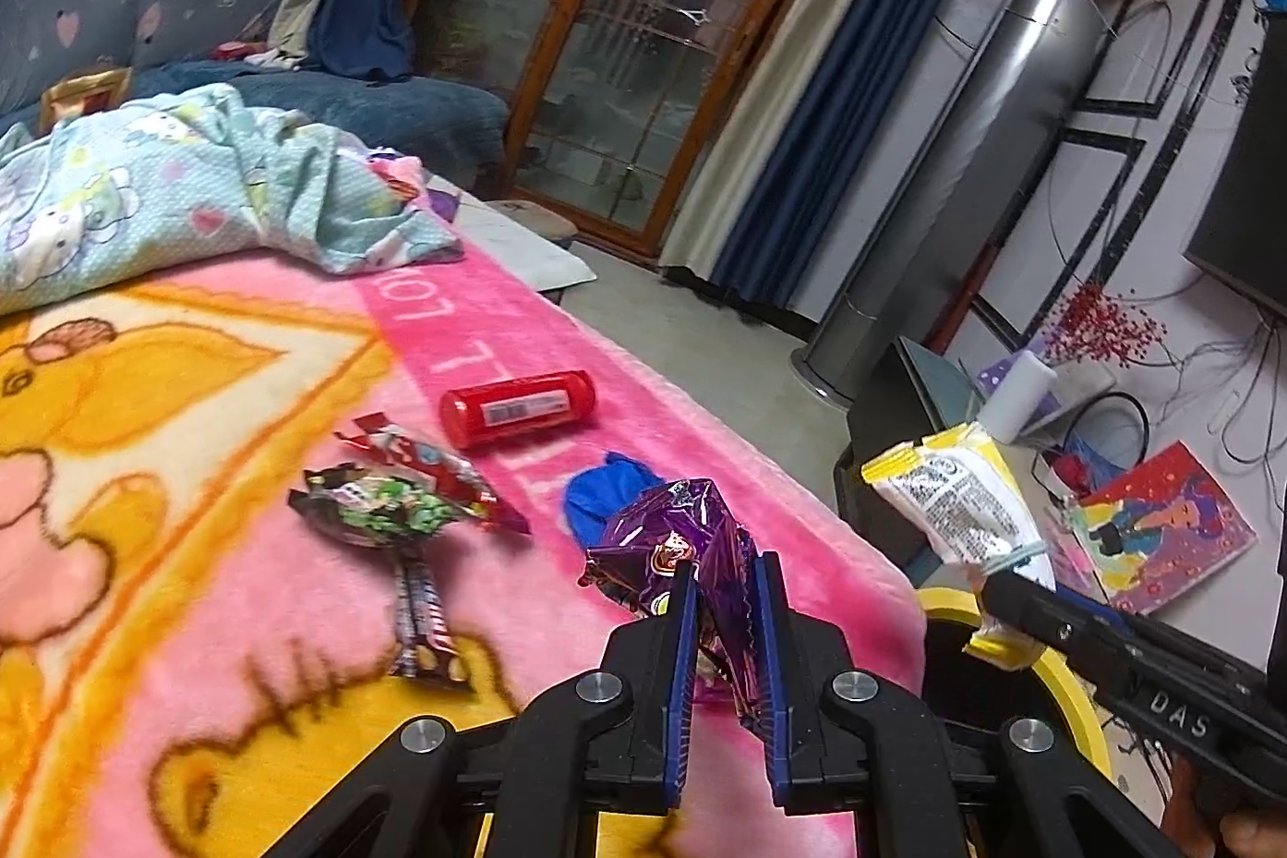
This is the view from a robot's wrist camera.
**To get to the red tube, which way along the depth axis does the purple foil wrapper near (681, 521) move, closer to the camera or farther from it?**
farther

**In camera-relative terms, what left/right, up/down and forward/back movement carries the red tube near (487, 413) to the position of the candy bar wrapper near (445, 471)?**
left: 0.006m, down: 0.029m and back: 0.037m

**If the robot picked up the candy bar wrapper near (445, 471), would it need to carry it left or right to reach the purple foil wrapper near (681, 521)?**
right

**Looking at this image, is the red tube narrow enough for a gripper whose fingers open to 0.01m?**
nope

